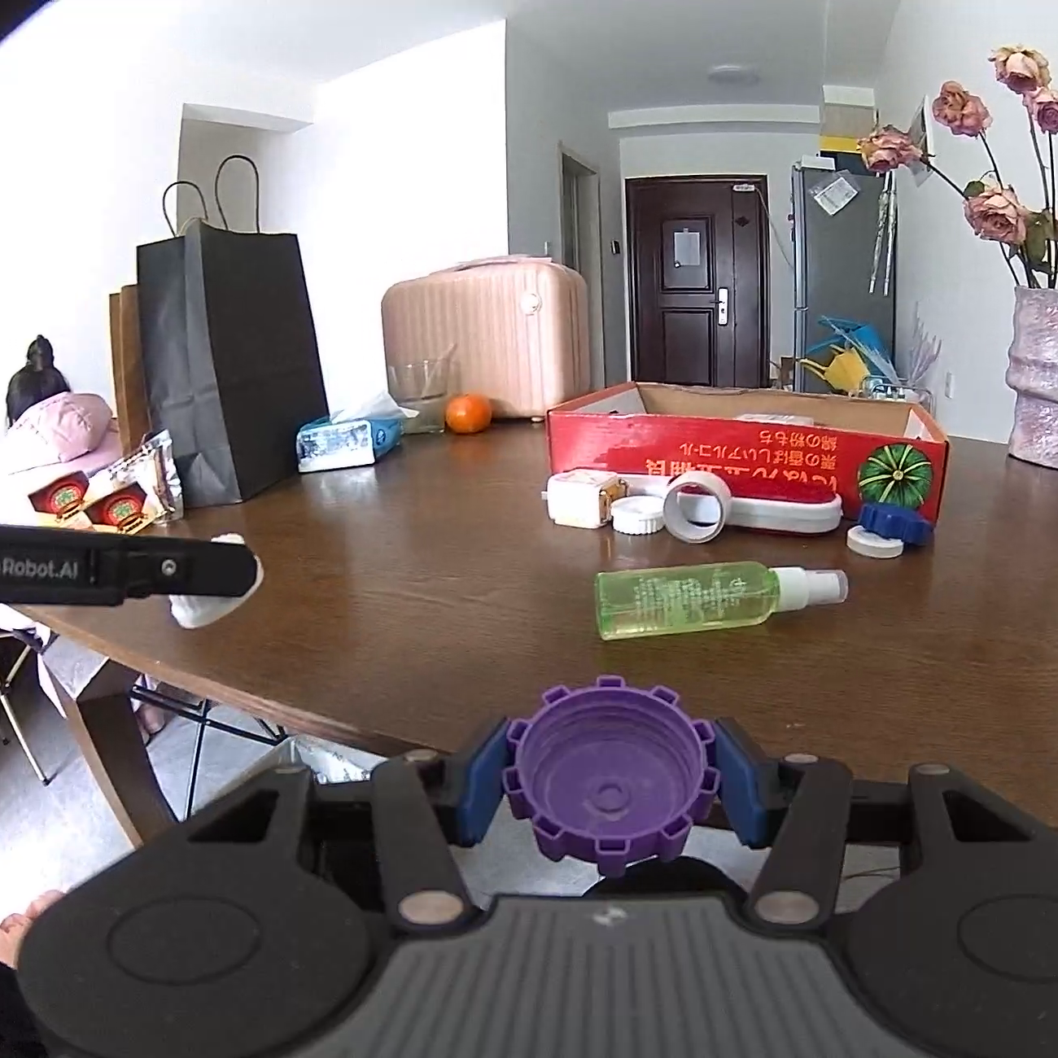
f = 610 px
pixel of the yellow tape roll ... Not visible.
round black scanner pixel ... Not found.
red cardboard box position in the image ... column 741, row 465
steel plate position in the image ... Not in this picture.
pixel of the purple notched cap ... column 609, row 786
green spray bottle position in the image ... column 705, row 601
